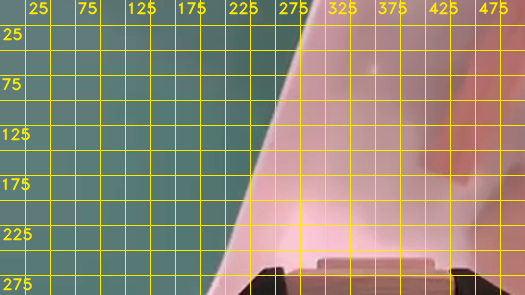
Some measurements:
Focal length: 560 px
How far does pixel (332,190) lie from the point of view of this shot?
approximately 0.20 metres

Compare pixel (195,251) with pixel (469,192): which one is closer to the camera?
pixel (469,192)

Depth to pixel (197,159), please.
approximately 0.21 metres

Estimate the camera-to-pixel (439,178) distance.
approximately 0.18 metres

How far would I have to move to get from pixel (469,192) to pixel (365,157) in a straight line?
approximately 0.04 metres

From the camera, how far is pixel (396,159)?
approximately 0.19 metres

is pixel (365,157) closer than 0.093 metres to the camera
nope

